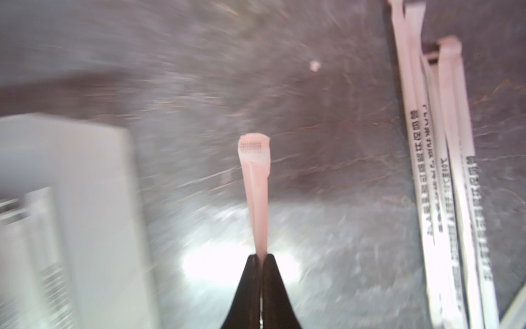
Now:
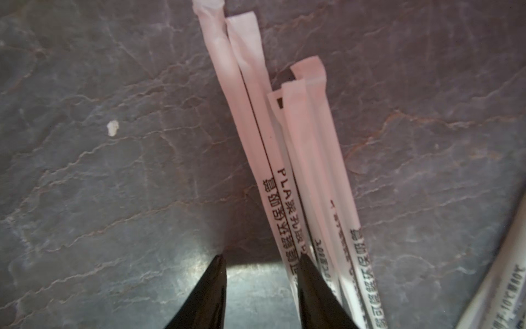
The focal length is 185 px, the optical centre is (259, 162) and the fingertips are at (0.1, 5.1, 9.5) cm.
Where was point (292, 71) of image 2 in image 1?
[439, 44]
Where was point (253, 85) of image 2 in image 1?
[414, 49]
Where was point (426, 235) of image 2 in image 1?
[521, 176]
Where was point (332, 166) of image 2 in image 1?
[459, 108]
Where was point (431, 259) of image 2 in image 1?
[523, 196]
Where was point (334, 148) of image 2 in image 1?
[462, 97]
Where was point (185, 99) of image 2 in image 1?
[364, 54]
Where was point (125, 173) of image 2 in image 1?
[316, 96]
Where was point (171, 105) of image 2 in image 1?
[354, 56]
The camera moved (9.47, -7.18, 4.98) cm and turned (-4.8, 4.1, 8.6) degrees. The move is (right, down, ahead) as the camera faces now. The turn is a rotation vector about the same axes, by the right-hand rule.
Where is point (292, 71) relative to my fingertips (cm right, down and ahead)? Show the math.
Match in image 1: (439, 44)
Lens distortion: small
Corrected for the turn = (439, 44) rotated by (4.8, -4.1, -8.6) degrees = (405, 4)
Parallax in x = 405 - 292 = 113 px
Pixels from centre = 405 - 259 = 146 px
Depth = (focal length * move right - pixels from centre * move ahead) / parallax = (185 * 9.47 - 146 * 4.98) / 113 = (1751.95 - 727.08) / 113 = 1024.87 / 113 = 9.1 cm
Right of the camera: about 1.6 cm
Down from the camera: about -4.1 cm
From the fingertips = (right, down, depth) - fingertips = (1.6, -4.1, 9.1) - (0.1, 5.1, 9.5) = (1.5, -9.2, -0.4) cm
If I closed now, would that point be between the fingertips? no
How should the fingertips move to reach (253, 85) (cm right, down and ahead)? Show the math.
Match in image 1: (414, 49)
Lens distortion: small
Corrected for the turn = (414, 49) rotated by (4.8, -4.1, -8.6) degrees = (382, 12)
Parallax in x = 382 - 253 = 129 px
Pixels from centre = 382 - 259 = 123 px
Depth = (focal length * move right - pixels from centre * move ahead) / parallax = (185 * 9.47 - 123 * 4.98) / 129 = (1751.95 - 612.54) / 129 = 1139.41 / 129 = 8.8 cm
Right of the camera: about -0.3 cm
Down from the camera: about -3.4 cm
From the fingertips = (right, down, depth) - fingertips = (-0.3, -3.4, 8.8) - (0.1, 5.1, 9.5) = (-0.4, -8.5, -0.7) cm
If I closed now, would that point be between the fingertips? no
